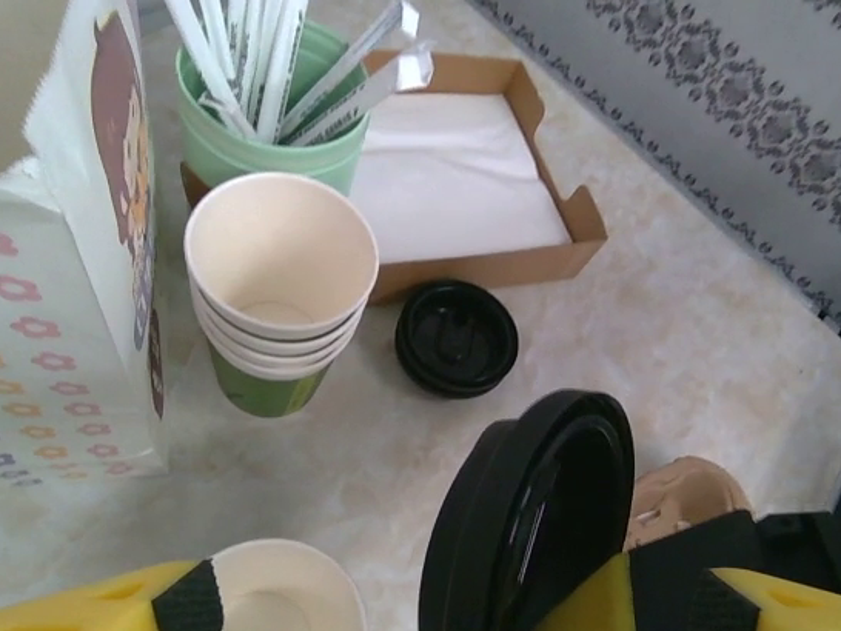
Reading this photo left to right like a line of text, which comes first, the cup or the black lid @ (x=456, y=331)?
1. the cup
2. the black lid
1. the cup

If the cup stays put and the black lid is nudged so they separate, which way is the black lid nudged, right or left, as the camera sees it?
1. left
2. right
2. right

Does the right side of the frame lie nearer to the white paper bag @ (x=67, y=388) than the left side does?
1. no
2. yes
1. no

